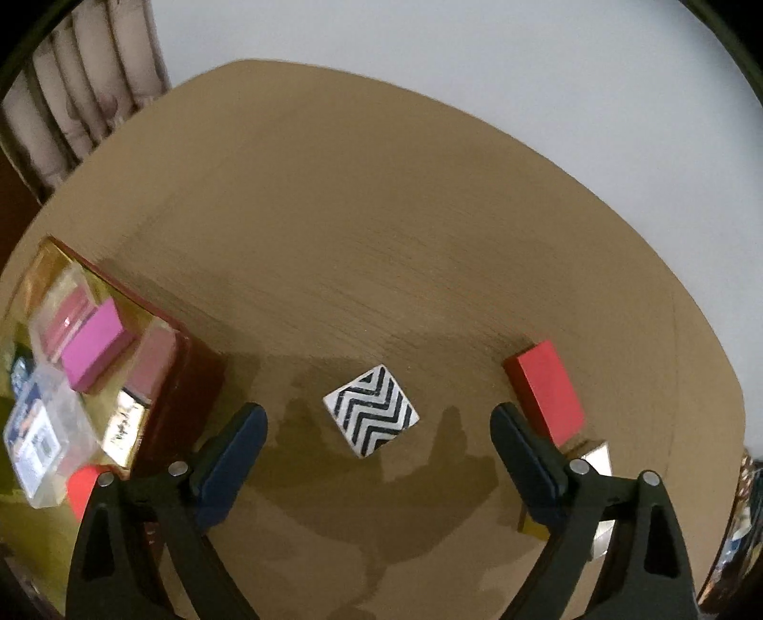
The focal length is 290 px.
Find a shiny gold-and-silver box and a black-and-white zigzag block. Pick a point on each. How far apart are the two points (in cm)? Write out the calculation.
Shiny gold-and-silver box: at (596, 458), depth ≈ 12.8 cm
Black-and-white zigzag block: at (371, 416), depth ≈ 13.8 cm
Difference in the image plane ≈ 14.2 cm
Depth difference = 13.8 − 12.8 = 1.0 cm
Straight-line distance = √(difference in the image plane² + depth difference²) = √(14.2² + 1.0²) = 14.2 cm
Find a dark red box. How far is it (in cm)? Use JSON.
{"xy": [191, 382], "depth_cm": 10.3}
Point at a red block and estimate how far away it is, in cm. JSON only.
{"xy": [549, 391], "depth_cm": 14.0}
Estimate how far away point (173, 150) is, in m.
0.194
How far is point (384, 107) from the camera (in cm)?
24.1
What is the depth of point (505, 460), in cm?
9.1
